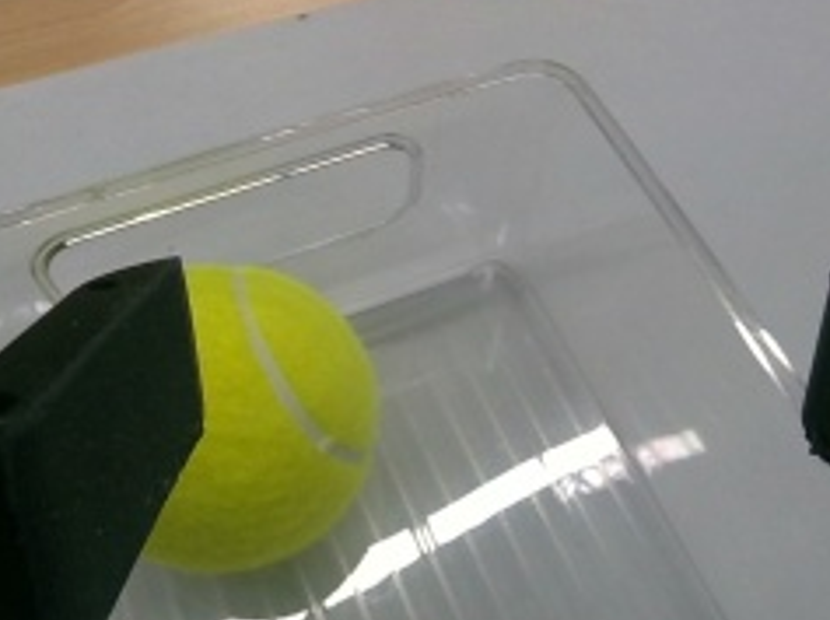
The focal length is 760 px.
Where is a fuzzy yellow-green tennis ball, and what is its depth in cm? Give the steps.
Pixel: (260, 499)
Edges: (251, 564), (292, 280)
Size in the image = sqrt((292 - 251)^2 + (564 - 280)^2) = 287 px
Actual size ≈ 6.0 cm
Distance = focal length * actual size / size in the image = 760 * 6.0 / 287 = 15.9 cm
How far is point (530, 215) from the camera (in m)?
0.24
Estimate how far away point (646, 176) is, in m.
0.26
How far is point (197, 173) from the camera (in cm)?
24.4
